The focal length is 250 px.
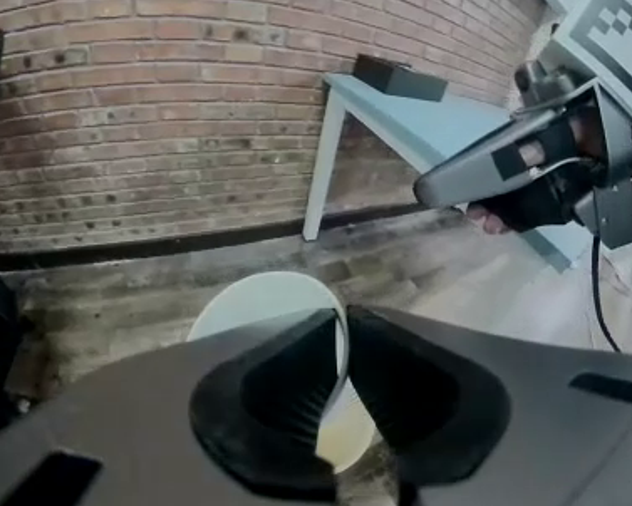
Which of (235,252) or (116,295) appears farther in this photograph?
(235,252)

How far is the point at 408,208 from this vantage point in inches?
57.23

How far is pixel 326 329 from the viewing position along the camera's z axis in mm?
104

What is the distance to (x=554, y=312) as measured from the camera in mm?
1104

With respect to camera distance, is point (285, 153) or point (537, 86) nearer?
point (537, 86)

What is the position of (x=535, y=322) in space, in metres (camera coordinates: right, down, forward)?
(1.088, 0.423, 1.060)

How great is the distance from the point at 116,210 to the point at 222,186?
40.5 cm

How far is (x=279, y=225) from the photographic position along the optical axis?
45.43 inches

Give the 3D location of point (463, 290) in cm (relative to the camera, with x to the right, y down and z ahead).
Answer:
(71.2, 21.4, 115.7)

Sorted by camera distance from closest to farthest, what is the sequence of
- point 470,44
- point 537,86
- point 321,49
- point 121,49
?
point 537,86 < point 121,49 < point 321,49 < point 470,44

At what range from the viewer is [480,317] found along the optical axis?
1068mm

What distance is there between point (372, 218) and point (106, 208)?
1.240 meters

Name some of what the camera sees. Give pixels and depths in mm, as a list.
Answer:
- brick wall [170,46]: 478 mm
- table [445,118]: 560 mm
- paper cup [265,304]: 129 mm

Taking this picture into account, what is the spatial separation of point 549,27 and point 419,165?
1.482 m

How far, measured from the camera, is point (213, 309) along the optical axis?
0.422ft

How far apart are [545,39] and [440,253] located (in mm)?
1405

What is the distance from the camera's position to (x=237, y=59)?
0.569 metres

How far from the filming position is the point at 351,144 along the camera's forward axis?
95.2 cm
